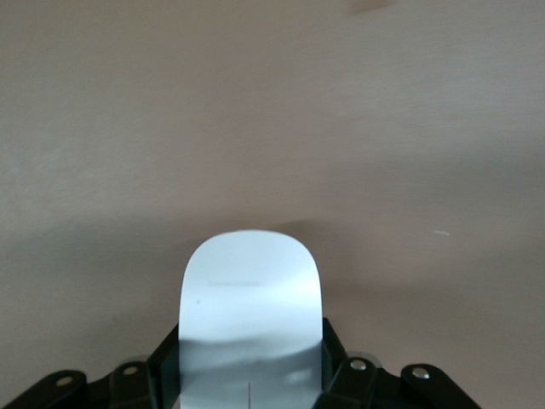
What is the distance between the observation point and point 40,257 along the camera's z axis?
6.97 inches

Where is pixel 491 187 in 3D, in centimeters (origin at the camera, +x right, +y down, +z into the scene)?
(11.1, -1.0, 16.8)

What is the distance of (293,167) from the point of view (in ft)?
0.555

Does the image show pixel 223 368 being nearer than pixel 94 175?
Yes

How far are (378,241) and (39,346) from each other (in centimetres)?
19.5

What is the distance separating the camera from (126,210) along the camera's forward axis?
0.173 meters

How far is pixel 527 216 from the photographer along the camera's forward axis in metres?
0.169

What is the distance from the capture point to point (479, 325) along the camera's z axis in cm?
17.5

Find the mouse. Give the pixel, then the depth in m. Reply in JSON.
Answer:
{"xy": [251, 319], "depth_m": 0.135}

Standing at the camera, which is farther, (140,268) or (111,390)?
(140,268)

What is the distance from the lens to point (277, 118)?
167mm

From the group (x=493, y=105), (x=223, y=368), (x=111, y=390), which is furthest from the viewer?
(x=493, y=105)

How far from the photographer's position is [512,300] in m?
0.174

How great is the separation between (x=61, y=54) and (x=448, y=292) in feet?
0.770

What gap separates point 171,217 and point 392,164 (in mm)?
117

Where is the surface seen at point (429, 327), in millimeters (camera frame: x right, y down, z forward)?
(83, 64, 176)

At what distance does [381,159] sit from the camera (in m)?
0.168

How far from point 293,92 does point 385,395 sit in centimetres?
13.5
